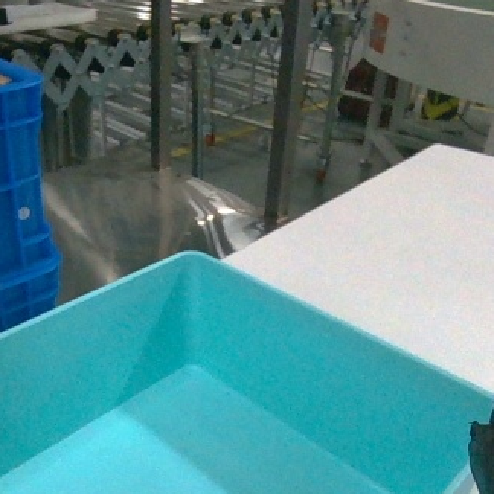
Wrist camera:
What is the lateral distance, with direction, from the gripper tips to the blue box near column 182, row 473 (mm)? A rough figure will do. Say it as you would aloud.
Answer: left by five millimetres
